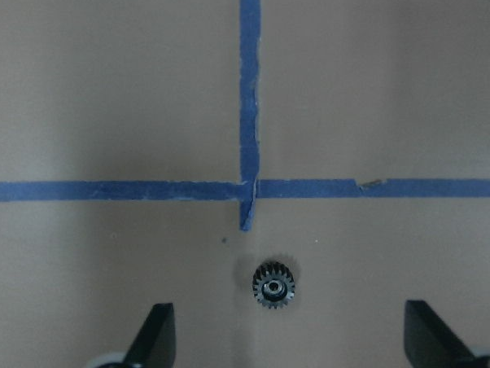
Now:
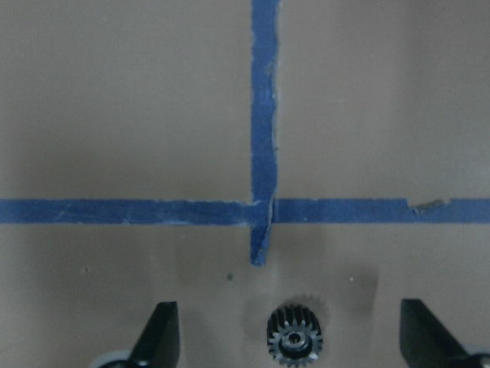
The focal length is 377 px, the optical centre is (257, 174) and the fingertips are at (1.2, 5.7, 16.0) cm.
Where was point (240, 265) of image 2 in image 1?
[232, 231]
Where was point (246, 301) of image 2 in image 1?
[236, 260]
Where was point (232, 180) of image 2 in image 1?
[226, 165]
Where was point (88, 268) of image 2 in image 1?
[115, 234]
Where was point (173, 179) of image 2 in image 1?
[182, 165]
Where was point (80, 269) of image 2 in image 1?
[109, 235]
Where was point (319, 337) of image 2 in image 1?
[292, 284]
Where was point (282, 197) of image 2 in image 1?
[263, 178]
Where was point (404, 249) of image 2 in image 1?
[354, 217]
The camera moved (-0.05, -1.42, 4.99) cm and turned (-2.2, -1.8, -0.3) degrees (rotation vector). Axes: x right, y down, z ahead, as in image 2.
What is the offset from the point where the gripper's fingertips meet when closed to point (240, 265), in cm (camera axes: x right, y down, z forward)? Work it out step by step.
Same point in image 1: (232, 231)
Lens distortion: small
Without the rotation = (232, 231) rotated by (2.2, 1.8, 0.3) degrees = (244, 216)
Shift in y = 216 - 265 = -49 px
Pixels from centre = 216 - 174 = 42 px
Depth = (focal length · move down - pixels from centre · move ahead) / shift = (377 · (-1.42) - 42 · 4.99) / (-49) = (-535.34 - 209.58) / (-49) = -744.92 / (-49) = 15.2 cm
Right of the camera = (x - centre x) · depth / focal length = (240 - 257) · 15.2 / 377 = -0.7 cm
Down from the camera = (y - centre y) · depth / focal length = (265 - 174) · 15.2 / 377 = 3.7 cm
Offset = (right, down, depth) - fingertips = (-0.7, 3.7, 15.2) - (1.2, 5.7, 16.0) = (-1.9, -2.0, -0.8) cm
Between the fingers? no
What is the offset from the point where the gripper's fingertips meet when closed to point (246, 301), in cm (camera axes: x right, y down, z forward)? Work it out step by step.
Same point in image 1: (236, 260)
Lens distortion: small
Without the rotation = (236, 260) rotated by (2.2, 1.8, 0.3) degrees = (248, 245)
Shift in y = 245 - 301 = -56 px
Pixels from centre = 245 - 174 = 71 px
Depth = (focal length · move down - pixels from centre · move ahead) / shift = (377 · (-1.42) - 71 · 4.99) / (-56) = (-535.34 - 354.29) / (-56) = -889.63 / (-56) = 15.9 cm
Right of the camera = (x - centre x) · depth / focal length = (246 - 257) · 15.9 / 377 = -0.5 cm
Down from the camera = (y - centre y) · depth / focal length = (301 - 174) · 15.9 / 377 = 5.4 cm
Offset = (right, down, depth) - fingertips = (-0.5, 5.4, 15.9) - (1.2, 5.7, 16.0) = (-1.7, -0.3, -0.1) cm
Between the fingers? yes
